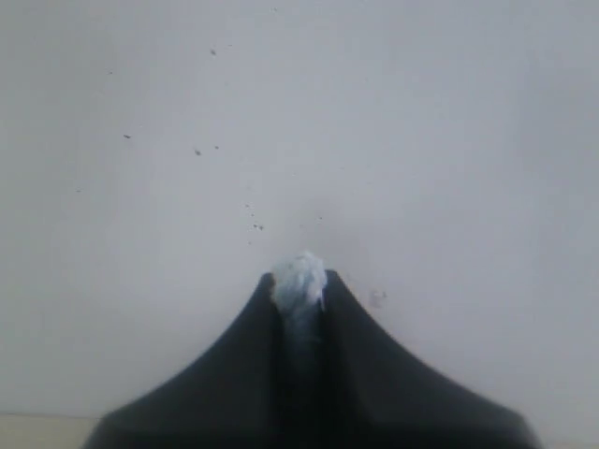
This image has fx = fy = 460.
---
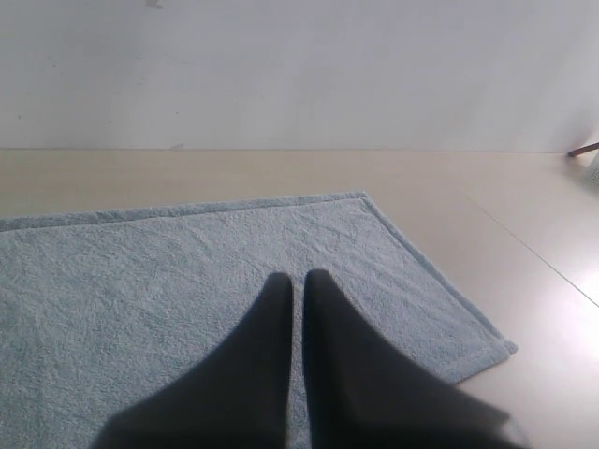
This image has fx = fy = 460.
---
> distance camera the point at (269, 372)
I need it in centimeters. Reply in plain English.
The camera sees the point at (269, 372) at a depth of 6.9cm.
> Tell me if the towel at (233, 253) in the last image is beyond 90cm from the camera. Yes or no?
no
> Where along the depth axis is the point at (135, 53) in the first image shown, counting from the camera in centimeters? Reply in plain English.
From the lens, the point at (135, 53) in the first image shown is about 60.2cm away.
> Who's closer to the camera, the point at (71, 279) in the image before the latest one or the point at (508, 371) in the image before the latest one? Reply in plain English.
Between the point at (71, 279) in the image before the latest one and the point at (508, 371) in the image before the latest one, the one that comes first in depth is the point at (71, 279) in the image before the latest one.
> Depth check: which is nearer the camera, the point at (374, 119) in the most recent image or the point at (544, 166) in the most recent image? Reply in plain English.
Of the point at (374, 119) in the most recent image and the point at (544, 166) in the most recent image, the camera is closer to the point at (374, 119) in the most recent image.
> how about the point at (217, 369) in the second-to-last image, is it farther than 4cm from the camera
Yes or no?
yes
